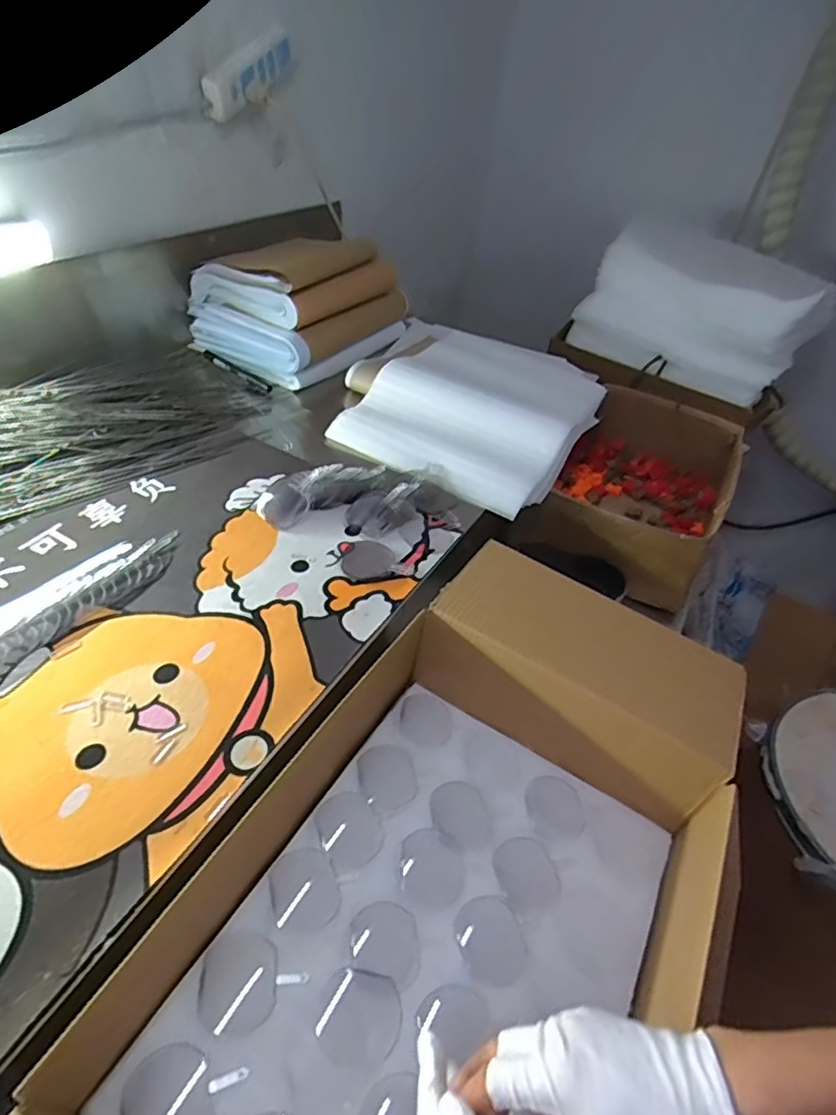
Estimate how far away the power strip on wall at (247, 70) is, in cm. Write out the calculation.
Edges: (205, 105), (292, 48)
Actual size ~ 15.8 cm
Apparent size = sqrt((292 - 205)**2 + (105 - 48)**2) = 104 px
Focal length ~ 590 px
Distance from the camera = focal length * actual size / apparent size = 590 * 15.8 / 104 = 89.6 cm
